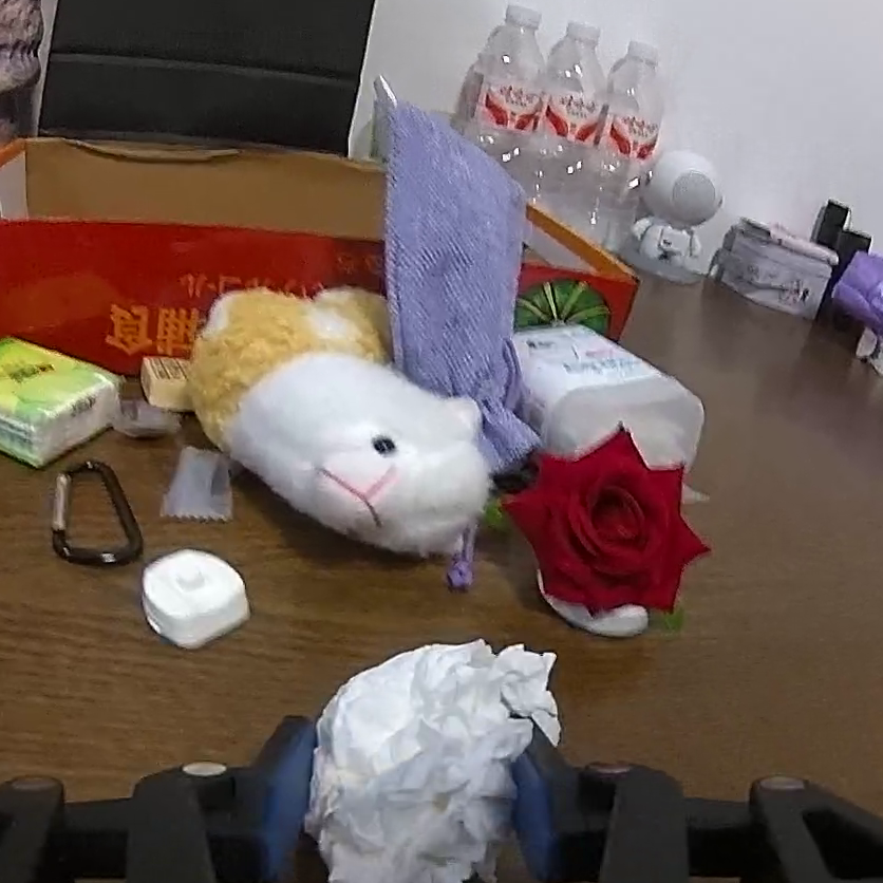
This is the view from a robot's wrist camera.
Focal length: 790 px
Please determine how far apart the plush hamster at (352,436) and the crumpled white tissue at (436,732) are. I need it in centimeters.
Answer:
11.7 centimeters
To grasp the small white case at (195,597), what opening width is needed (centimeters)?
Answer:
2.9 centimeters
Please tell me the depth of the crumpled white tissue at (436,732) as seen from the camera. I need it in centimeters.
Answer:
12.8 centimeters
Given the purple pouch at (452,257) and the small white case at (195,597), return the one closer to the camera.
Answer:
The small white case
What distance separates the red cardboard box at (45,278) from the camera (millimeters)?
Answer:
285 millimeters
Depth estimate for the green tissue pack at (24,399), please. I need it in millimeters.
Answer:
253 millimeters
